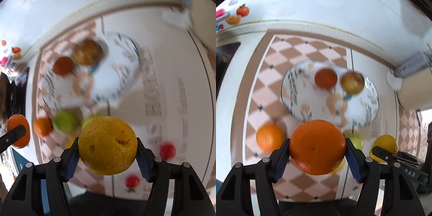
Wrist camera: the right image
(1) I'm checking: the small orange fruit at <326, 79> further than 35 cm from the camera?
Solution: no
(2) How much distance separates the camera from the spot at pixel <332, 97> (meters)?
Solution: Approximately 0.266 m.
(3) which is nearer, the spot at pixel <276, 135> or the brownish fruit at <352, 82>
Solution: The spot at pixel <276, 135>, it seems.
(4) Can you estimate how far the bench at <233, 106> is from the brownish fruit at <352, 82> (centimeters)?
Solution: approx 31.8 cm
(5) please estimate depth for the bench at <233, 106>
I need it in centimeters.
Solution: The bench at <233, 106> sits about 19.3 cm away.
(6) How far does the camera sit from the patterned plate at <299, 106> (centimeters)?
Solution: Its depth is about 23.5 cm.
